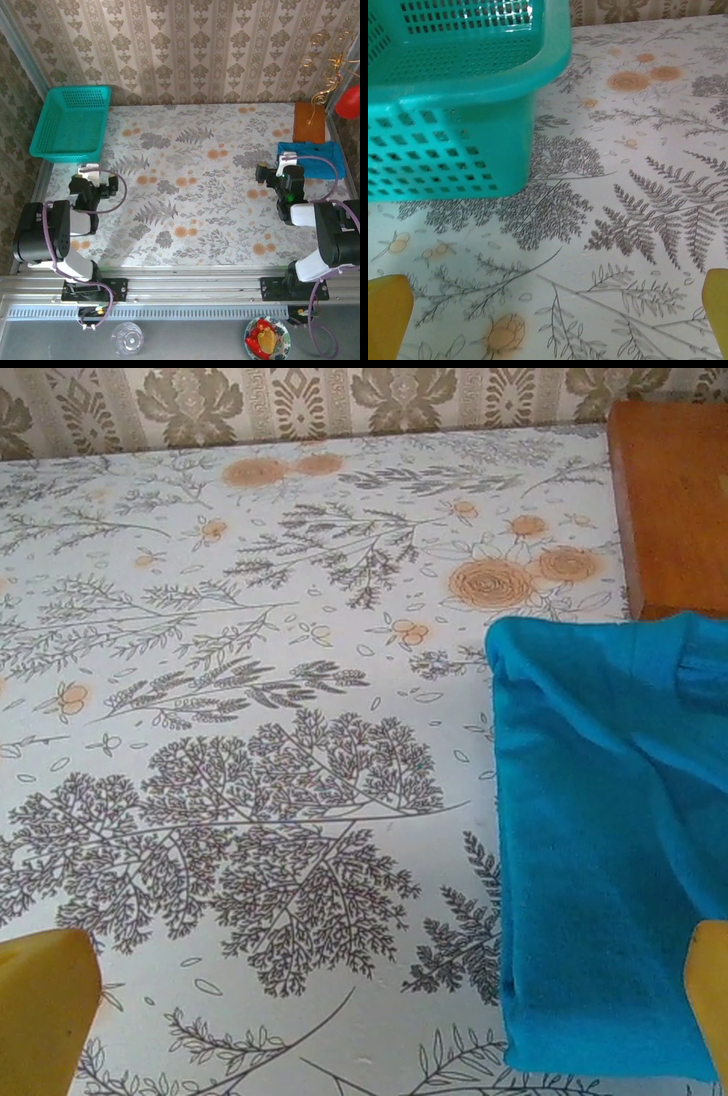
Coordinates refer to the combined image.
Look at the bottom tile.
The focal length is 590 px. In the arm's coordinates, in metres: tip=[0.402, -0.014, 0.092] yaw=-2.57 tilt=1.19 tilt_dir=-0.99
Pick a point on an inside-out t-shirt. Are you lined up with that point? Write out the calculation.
Inside-out t-shirt: at (654, 808)
Going straight down, the gripper lands at: (405, 1077)
Error right in the image ≈ 0.071 m
Error up in the image ≈ 0.055 m
Image right, in the arm's axes = (cos(yaw), sin(yaw)) = (cos(-2.57), sin(-2.57)) = (-0.841, -0.541)
Image up, in the arm's axes = (-sin(yaw), cos(yaw)) = (0.541, -0.841)
Move = error right * image right + error up * image up = 0.071 * (-0.841, -0.541) + 0.055 * (0.541, -0.841) = (-0.030, -0.085) m
Target = tip + move = (0.402, -0.014) + (-0.030, -0.085) = (0.372, -0.099) m
Length of the move = sqrt((-0.030)^2 + (-0.085)^2) = 0.090 m
Lined up (within 0.02 m)? 0.090 >= 0.02, so no
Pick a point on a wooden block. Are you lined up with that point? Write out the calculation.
Wooden block: at (700, 505)
Going straight down, the gripper lands at: (405, 1077)
Error right in the image ≈ 0.159 m
Error up in the image ≈ 0.243 m
Image right, in the arm's axes = (cos(yaw), sin(yaw)) = (cos(-2.57), sin(-2.57)) = (-0.841, -0.541)
Image up, in the arm's axes = (-sin(yaw), cos(yaw)) = (0.541, -0.841)
Move = error right * image right + error up * image up = 0.159 * (-0.841, -0.541) + 0.243 * (0.541, -0.841) = (-0.002, -0.290) m
Target = tip + move = (0.402, -0.014) + (-0.002, -0.290) = (0.400, -0.304) m
Length of the move = sqrt((-0.002)^2 + (-0.290)^2) = 0.290 m
Lined up (within 0.02 m)? 0.290 >= 0.02, so no
